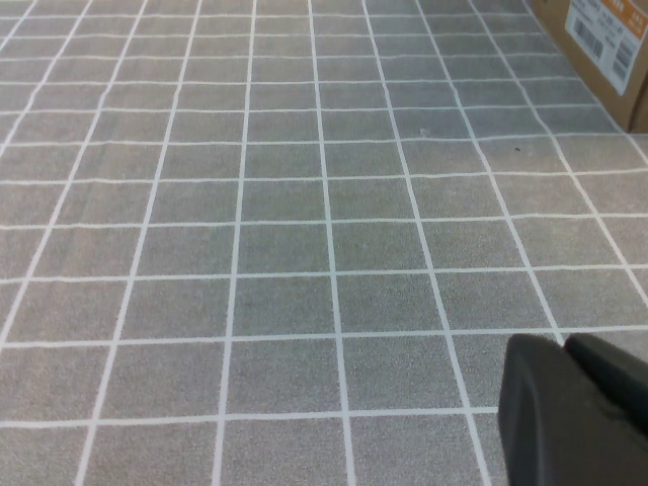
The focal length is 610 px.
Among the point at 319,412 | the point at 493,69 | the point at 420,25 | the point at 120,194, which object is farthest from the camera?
the point at 420,25

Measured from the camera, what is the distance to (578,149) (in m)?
0.39

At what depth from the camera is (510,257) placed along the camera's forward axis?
316mm

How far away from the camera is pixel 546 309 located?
0.950 feet

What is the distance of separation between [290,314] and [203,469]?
82 millimetres

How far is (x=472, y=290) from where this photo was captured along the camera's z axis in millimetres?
299

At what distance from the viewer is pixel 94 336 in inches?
10.93

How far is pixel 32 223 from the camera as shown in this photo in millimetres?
335

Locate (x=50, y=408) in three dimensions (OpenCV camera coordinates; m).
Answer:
(-0.109, 0.061, 0.250)

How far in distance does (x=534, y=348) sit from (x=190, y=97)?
380 mm

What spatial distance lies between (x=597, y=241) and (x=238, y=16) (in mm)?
369

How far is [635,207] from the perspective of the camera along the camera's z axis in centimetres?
34.6

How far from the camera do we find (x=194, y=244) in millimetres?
323

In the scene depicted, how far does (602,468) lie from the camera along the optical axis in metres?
0.07

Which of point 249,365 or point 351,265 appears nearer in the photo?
point 249,365

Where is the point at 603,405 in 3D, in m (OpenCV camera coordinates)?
(0.038, 0.020, 0.084)

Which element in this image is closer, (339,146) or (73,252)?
(73,252)

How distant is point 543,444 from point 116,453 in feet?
0.66

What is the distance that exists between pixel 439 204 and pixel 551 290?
0.264 feet

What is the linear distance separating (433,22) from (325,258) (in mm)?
315

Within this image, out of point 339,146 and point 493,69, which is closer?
point 339,146

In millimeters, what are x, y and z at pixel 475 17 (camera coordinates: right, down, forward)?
(136, -210, 544)

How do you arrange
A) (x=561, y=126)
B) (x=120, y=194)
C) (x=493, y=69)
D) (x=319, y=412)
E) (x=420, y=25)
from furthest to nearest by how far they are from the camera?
1. (x=420, y=25)
2. (x=493, y=69)
3. (x=561, y=126)
4. (x=120, y=194)
5. (x=319, y=412)
